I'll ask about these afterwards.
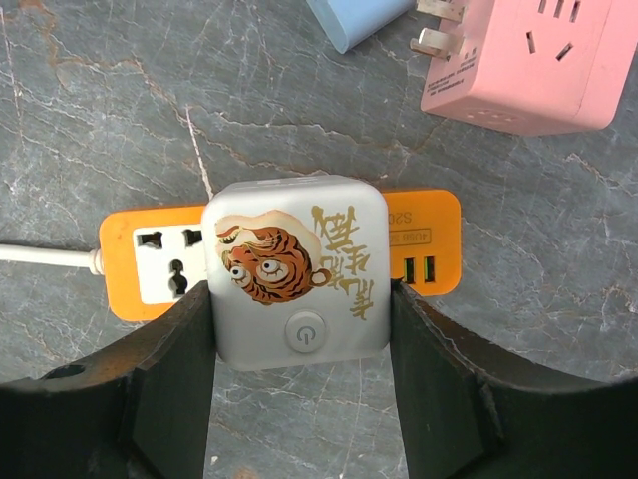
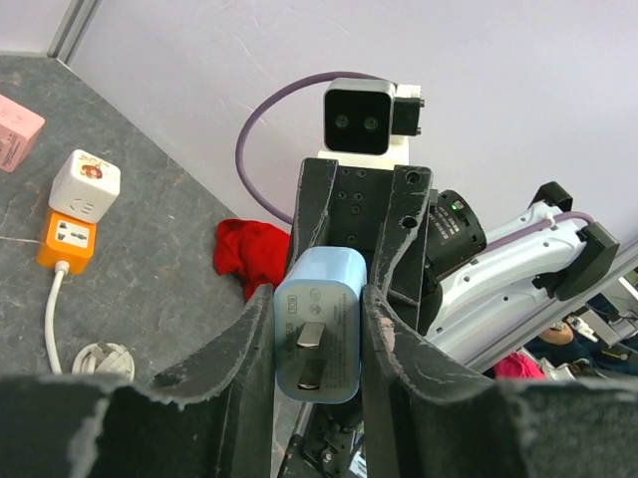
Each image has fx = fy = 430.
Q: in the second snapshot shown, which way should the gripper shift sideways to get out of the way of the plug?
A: Right.
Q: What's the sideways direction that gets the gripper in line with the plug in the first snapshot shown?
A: Right.
